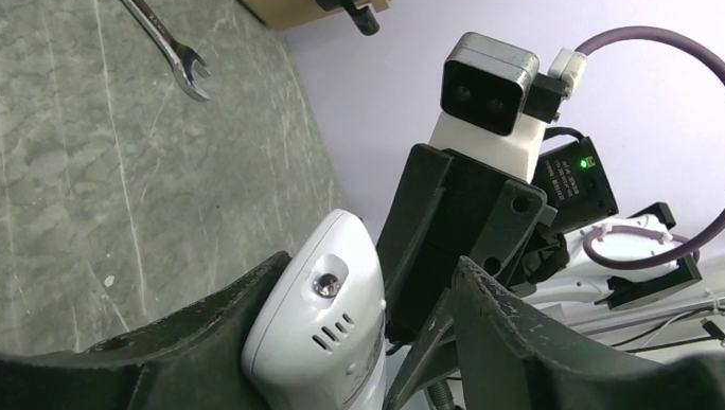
Prompt: Q: distance between the point at <143, 286> and the point at <360, 345>?
1. 15.8cm
2. 35.0cm
3. 23.5cm
Response: 3

Prompt: Q: distance between the point at <6, 9> and the point at <339, 201>?
1. 92.9cm
2. 168.1cm
3. 28.4cm
4. 51.3cm
Response: 4

Prompt: Q: distance between the point at <66, 48> and the point at <47, 322>?
1. 17.2cm
2. 8.8cm
Response: 1

Prompt: how far away is the point at <6, 9> from the camera in this shot
1. 78.9cm
2. 26.6cm
3. 45.8cm
Response: 2

